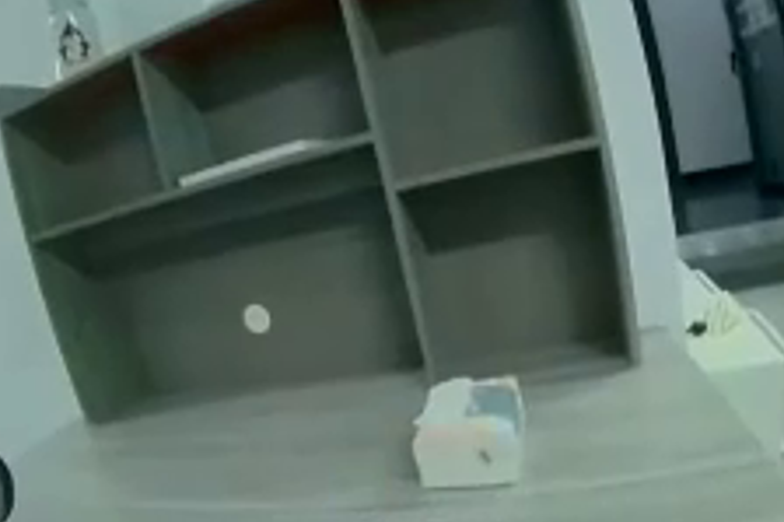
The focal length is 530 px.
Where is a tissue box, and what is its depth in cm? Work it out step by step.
Location: (470, 429)
Opposite edges: (414, 432), (523, 432)
Apparent size = 523 − 414 = 109 px
True size ≈ 9.3 cm
Depth = focal length × true size ÷ apparent size = 530 × 9.3 ÷ 109 = 45.2 cm
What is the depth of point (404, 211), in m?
0.640
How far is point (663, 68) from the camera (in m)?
3.308
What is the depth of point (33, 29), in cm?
79.7
